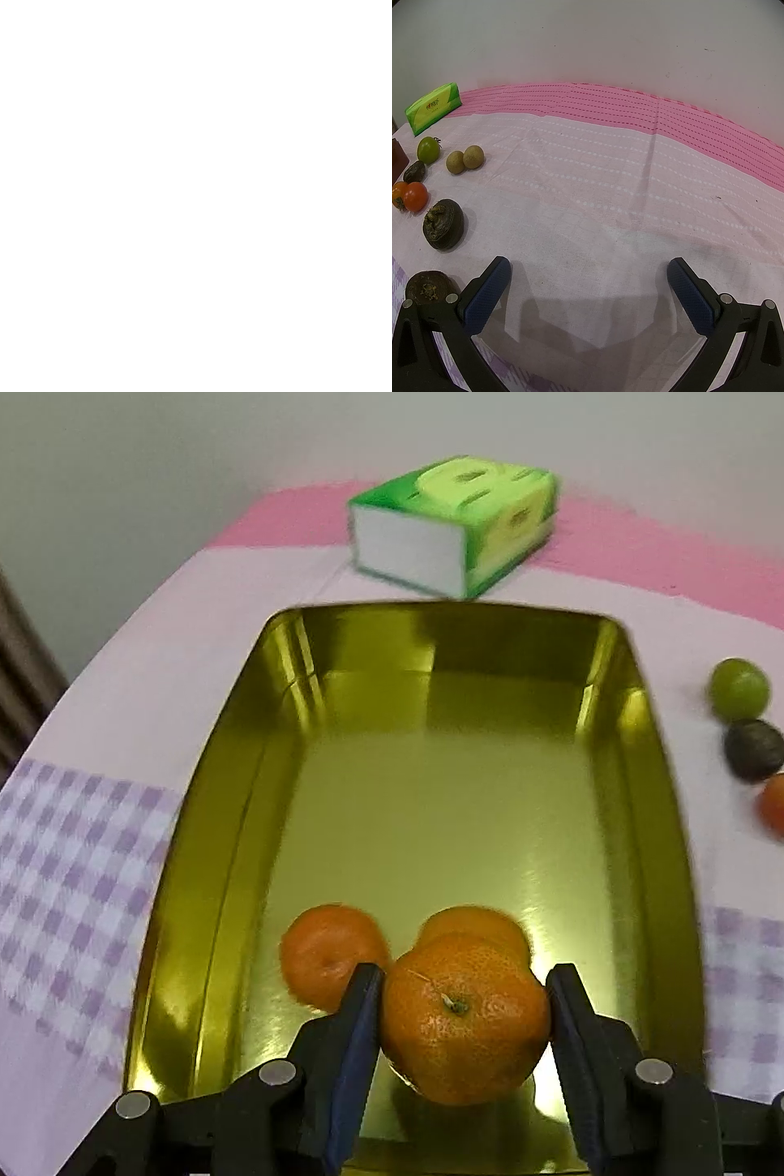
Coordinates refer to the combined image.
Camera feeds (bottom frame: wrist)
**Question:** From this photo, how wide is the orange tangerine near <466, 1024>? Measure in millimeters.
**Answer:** About 36 mm

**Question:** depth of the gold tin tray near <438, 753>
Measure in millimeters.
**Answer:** About 232 mm

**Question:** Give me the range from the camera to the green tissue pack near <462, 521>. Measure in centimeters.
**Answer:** About 24.6 cm

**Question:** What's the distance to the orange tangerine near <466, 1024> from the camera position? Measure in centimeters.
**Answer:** About 9.6 cm

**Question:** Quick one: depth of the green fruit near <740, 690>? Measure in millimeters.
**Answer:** About 231 mm

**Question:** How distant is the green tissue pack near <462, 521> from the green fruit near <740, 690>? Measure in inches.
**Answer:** About 7.2 in

